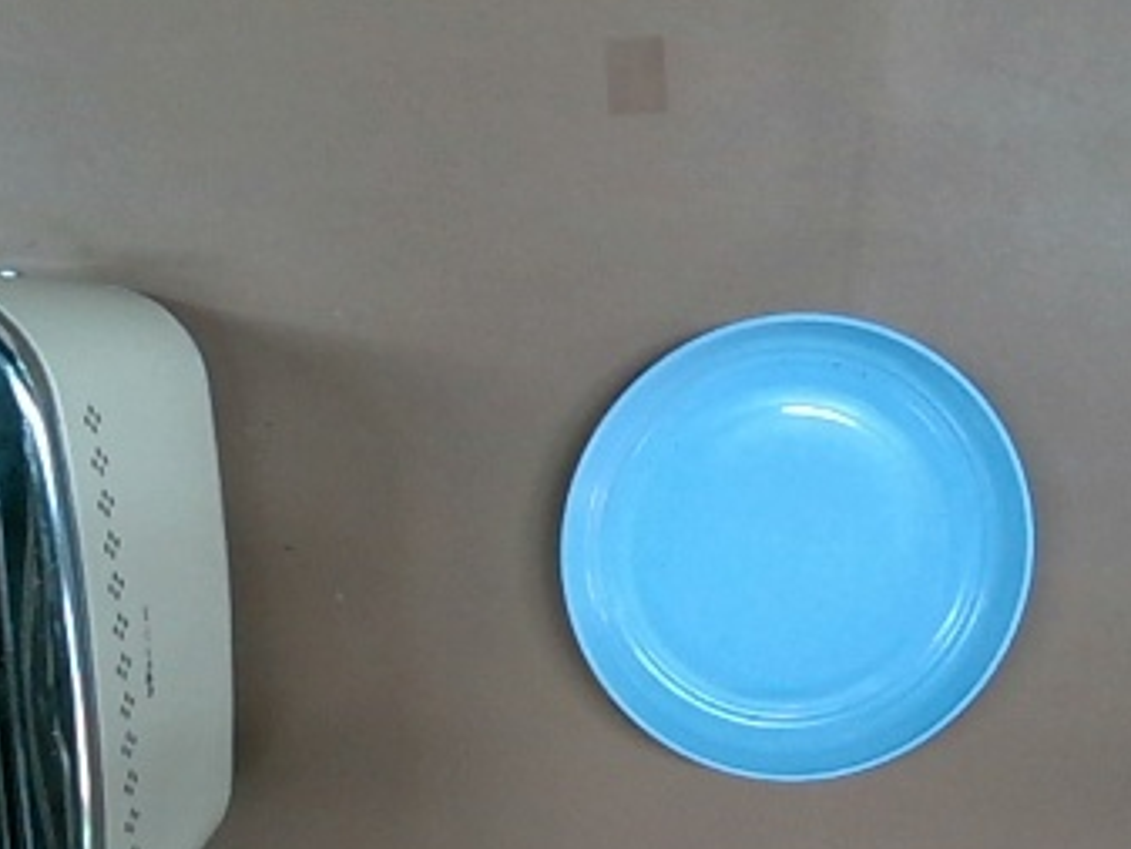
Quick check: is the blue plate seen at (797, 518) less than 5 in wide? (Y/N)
N
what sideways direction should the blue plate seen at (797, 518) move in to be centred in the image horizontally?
left
